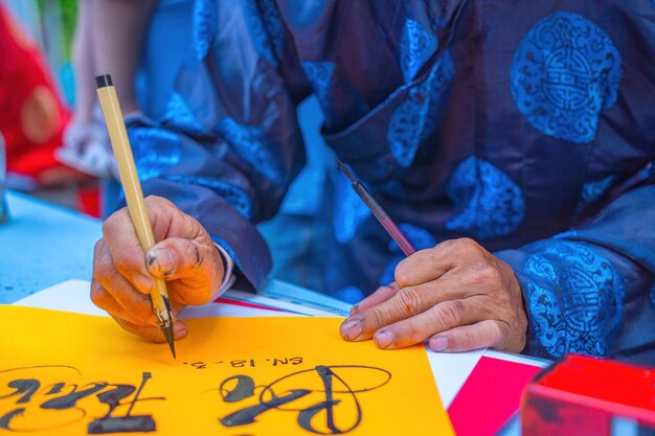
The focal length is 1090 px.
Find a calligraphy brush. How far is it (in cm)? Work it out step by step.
Position in the image: (133, 196)
Edges: (104, 76), (173, 357)
Apparent size = √((173 - 104)² + (357 - 76)²) = 289 px
True size ≈ 23.0 cm
Distance = focal length × true size / apparent size = 1090 × 23.0 / 289 = 86.7 cm
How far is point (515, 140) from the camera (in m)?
1.105
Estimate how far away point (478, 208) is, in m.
1.131
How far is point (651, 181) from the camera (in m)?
1.089
